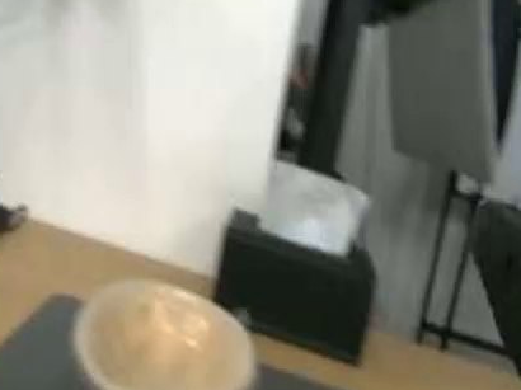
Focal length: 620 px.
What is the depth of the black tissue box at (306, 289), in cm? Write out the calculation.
Real span ~ 19.1 cm
Edges: (219, 263), (370, 309)
Apparent span = sqrt((370 - 219)**2 + (309 - 263)**2) = 158 px
Depth = focal length * real span / apparent span = 620 * 19.1 / 158 = 74.9 cm
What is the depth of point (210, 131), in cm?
92.8
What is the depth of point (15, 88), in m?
0.967
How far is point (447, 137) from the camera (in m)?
1.882
